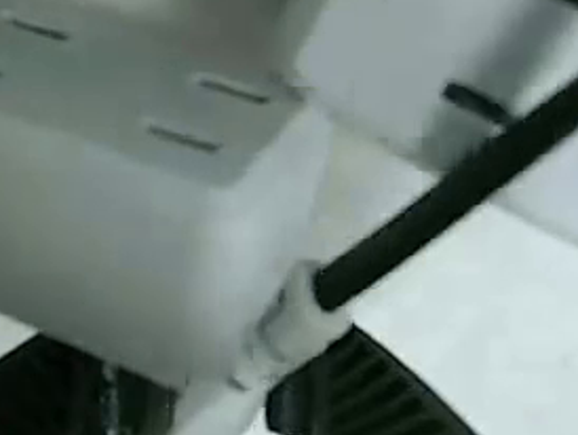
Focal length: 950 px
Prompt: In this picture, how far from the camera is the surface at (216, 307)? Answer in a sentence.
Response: The surface at (216, 307) is at a depth of 3.2 in.

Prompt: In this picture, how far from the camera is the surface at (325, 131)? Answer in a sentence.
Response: The surface at (325, 131) is at a depth of 3.9 in.

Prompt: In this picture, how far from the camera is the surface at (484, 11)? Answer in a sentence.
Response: The surface at (484, 11) is at a depth of 3.2 in.

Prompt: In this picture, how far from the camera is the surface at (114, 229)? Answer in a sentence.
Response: The surface at (114, 229) is at a depth of 3.1 in.

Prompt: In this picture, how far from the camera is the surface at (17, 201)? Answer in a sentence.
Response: The surface at (17, 201) is at a depth of 3.2 in.

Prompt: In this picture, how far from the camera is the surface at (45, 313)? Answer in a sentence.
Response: The surface at (45, 313) is at a depth of 3.3 in.

